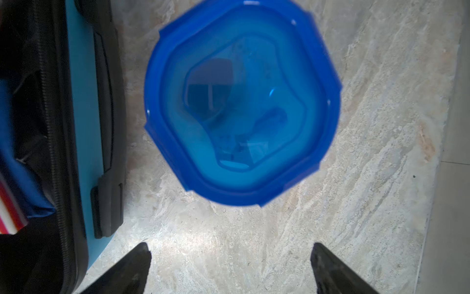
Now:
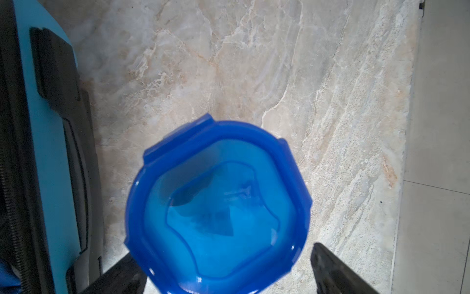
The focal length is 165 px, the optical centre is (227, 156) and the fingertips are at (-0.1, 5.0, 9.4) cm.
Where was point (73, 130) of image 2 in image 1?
[104, 45]
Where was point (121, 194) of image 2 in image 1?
[142, 141]
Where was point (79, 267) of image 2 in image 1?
[102, 187]
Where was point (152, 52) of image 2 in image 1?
out of view
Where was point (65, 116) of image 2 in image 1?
[98, 30]
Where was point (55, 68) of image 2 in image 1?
out of view
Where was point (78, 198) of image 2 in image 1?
[105, 116]
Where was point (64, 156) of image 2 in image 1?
[93, 68]
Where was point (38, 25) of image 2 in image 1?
out of view
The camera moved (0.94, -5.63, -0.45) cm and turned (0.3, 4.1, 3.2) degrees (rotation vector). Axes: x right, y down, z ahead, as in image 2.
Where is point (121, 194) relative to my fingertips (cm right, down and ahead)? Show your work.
Match in image 1: (142, 141)
Lens distortion: small
Without the rotation = (142, 141) rotated by (-0.3, -4.1, -3.2) degrees = (126, 147)
Disparity in y = 147 - 194 = -47 px
Pixels from centre = 147 - 156 = -9 px
Depth = (focal length × move down - pixels from centre × move ahead) / disparity = (165 × (-5.63) - (-9) × (-0.45)) / (-47) = (-928.95 - 4.05) / (-47) = -933 / (-47) = 19.9 cm
Right of the camera ≈ -12.8 cm
Down from the camera ≈ 4.2 cm
Offset = (right, down, depth) - fingertips = (-12.8, 4.2, 19.9) - (-0.1, 5.0, 9.4) = (-12.7, -0.8, 10.5) cm
Is that point where the fingertips would close? no
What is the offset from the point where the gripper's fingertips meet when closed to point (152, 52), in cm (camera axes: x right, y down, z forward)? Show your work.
Match in image 1: out of view, so can't triangulate
Estimated depth ≈ 19.4 cm
Right of the camera ≈ -8.8 cm
Down from the camera ≈ -11.6 cm
Offset = (right, down, depth) - fingertips = (-8.8, -11.6, 19.4) - (-0.1, 5.0, 9.4) = (-8.7, -16.6, 10.0) cm
Is that point where the fingertips would close? no
